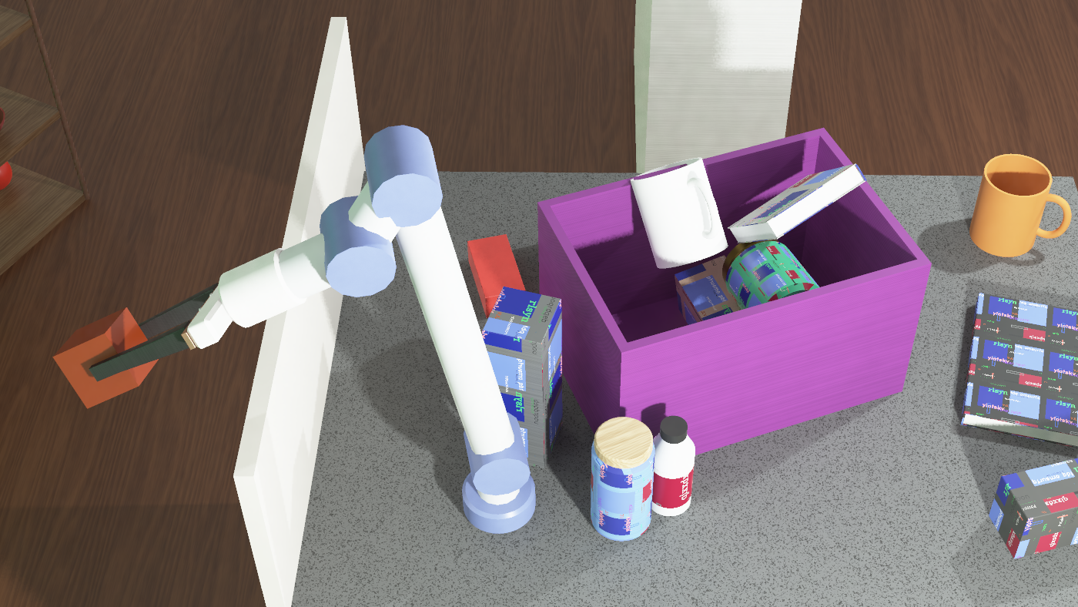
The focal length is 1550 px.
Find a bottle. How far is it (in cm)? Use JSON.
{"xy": [672, 467], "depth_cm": 172.1}
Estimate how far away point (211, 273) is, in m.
3.214
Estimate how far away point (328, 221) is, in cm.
142.8
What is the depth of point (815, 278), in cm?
204.4
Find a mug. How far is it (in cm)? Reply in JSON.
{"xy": [1011, 214], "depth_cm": 202.2}
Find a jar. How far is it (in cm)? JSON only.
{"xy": [622, 478], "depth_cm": 167.3}
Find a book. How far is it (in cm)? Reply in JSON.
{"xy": [797, 204], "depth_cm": 171.3}
